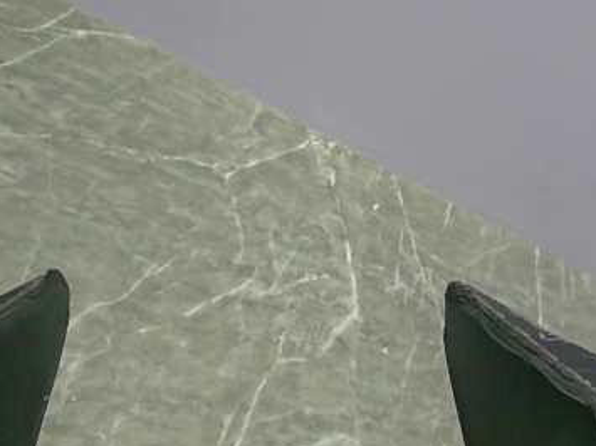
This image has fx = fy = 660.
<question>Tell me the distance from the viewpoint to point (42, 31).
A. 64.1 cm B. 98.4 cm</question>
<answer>A</answer>
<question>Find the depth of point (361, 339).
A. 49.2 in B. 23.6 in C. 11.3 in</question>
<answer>B</answer>
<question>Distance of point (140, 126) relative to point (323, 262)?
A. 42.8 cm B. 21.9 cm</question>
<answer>B</answer>
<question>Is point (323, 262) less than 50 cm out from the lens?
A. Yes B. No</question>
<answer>B</answer>
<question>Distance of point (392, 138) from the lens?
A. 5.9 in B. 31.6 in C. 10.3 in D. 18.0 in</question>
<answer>B</answer>
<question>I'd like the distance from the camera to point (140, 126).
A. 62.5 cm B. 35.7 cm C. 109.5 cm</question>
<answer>A</answer>
